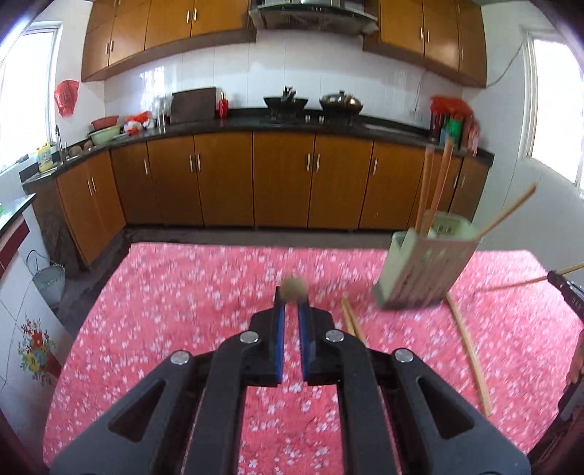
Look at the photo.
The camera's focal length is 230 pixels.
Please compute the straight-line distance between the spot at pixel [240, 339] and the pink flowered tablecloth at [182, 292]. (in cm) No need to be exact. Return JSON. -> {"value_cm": 29}
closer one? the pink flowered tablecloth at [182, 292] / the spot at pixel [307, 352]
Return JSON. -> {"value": "spot at pixel [307, 352]"}
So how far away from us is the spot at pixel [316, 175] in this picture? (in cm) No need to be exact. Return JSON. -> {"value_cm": 137}
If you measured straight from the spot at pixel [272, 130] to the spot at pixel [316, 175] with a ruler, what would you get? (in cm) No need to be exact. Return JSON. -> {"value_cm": 39}
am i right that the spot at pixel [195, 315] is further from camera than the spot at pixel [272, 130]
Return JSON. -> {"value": false}
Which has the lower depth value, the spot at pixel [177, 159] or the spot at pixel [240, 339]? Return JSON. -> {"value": "spot at pixel [240, 339]"}
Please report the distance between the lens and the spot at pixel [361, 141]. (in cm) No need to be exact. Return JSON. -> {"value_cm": 125}
